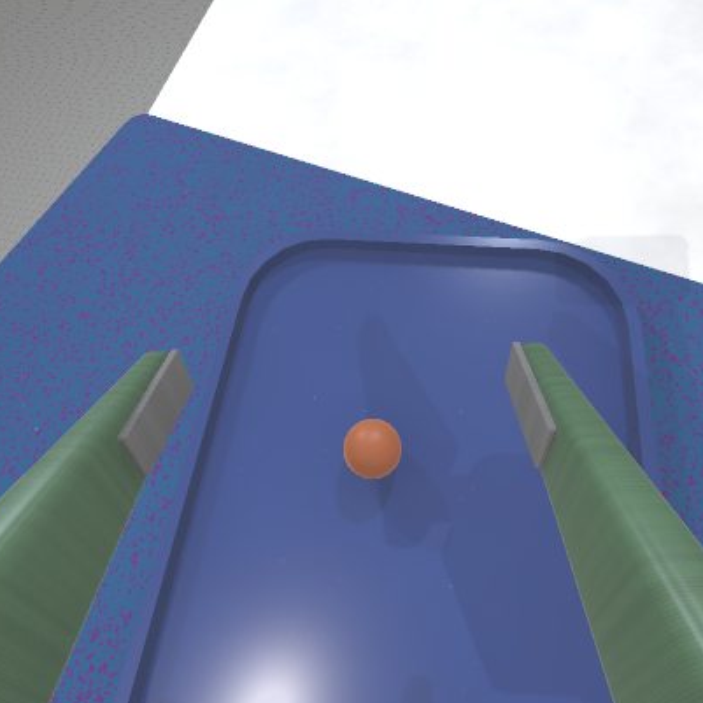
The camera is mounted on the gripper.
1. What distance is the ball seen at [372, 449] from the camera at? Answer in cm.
17.2 centimeters
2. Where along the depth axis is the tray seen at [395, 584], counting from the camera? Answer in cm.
17.7 centimeters
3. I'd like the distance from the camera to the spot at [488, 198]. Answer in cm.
23.9 centimeters
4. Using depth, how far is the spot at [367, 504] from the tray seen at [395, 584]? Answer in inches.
1.3 inches
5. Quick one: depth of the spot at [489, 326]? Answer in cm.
20.8 centimeters
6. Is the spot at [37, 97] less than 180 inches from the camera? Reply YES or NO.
YES
